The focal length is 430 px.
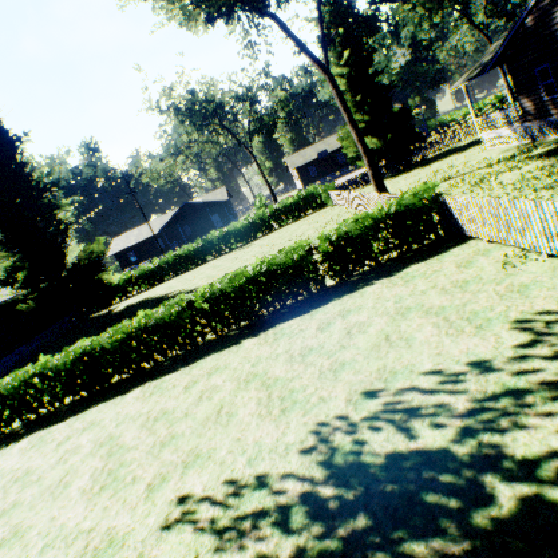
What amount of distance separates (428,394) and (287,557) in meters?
3.25

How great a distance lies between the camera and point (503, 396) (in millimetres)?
6157

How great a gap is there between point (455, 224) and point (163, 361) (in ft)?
35.1

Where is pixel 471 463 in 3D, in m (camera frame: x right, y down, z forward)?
(2.32, 2.23, 5.31)

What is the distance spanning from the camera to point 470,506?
15.7 feet

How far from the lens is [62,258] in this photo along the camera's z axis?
30583mm

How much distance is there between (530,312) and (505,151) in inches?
797

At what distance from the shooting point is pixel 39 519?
331 inches

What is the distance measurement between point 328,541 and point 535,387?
3.49 m

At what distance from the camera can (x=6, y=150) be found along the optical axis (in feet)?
98.2

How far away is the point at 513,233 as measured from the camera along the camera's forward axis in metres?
10.5

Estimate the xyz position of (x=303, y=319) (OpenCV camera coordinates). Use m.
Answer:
(0.70, 1.19, 12.86)

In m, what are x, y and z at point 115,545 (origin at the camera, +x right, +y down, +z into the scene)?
(-2.57, 4.18, 6.69)

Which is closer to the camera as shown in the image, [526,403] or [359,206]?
[526,403]

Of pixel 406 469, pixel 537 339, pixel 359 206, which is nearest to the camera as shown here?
pixel 406 469

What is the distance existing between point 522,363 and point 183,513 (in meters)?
5.71

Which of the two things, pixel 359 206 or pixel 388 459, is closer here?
pixel 388 459

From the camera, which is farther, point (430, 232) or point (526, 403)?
point (430, 232)

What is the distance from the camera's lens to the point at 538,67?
2083cm

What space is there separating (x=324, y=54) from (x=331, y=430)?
78.9 ft

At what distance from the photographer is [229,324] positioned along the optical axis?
46.9ft

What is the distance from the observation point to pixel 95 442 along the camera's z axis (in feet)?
35.7

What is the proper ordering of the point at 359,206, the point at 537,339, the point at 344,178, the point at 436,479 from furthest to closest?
the point at 344,178 → the point at 359,206 → the point at 537,339 → the point at 436,479
